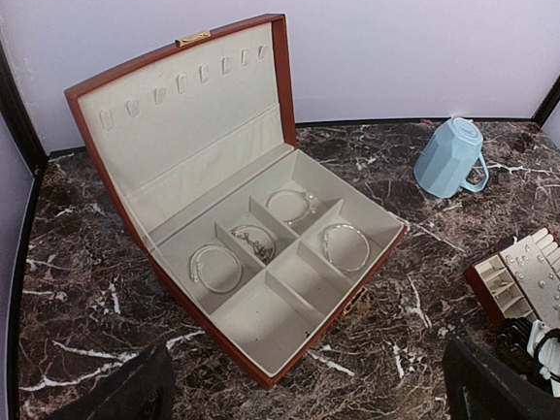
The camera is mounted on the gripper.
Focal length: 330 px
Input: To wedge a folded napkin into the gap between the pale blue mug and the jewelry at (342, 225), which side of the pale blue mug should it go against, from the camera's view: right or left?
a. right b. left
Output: b
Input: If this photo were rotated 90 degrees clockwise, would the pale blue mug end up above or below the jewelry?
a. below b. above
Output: a
